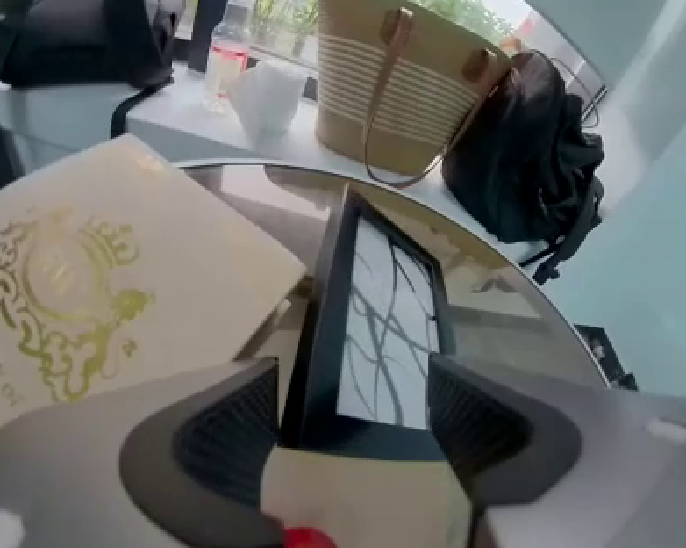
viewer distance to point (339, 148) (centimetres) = 41.1
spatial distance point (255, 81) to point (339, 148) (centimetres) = 17.0
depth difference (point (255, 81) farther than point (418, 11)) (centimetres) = 7.9
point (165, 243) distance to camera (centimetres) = 10.2
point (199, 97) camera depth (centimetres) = 36.6
